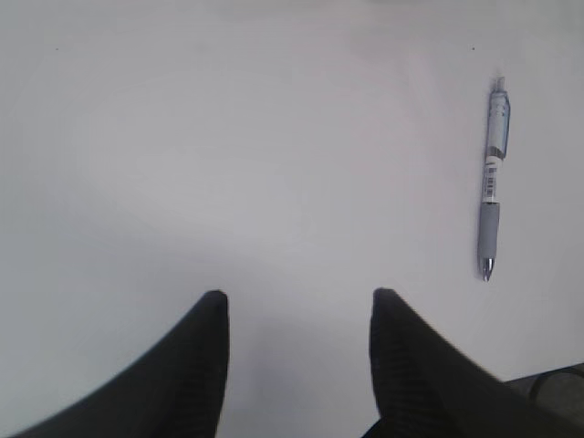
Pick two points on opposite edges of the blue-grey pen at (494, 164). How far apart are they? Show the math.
True size ≈ 14.9 cm
Opposite edges: (484, 280), (502, 77)
Size in pixels = √((502 − 484)² + (280 − 77)²) = 204 px
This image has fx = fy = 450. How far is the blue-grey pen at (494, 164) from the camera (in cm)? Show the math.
Distance from the camera = focal length × true size ÷ size in pixels = 450 × 14.9 ÷ 204 = 32.9 cm
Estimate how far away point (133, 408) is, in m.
0.068
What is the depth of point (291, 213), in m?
0.302
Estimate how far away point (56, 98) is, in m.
0.286
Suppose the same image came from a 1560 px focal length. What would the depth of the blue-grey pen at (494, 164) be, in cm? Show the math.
Distance from the camera = focal length × true size ÷ size in pixels = 1560 × 14.9 ÷ 204 = 113.9 cm
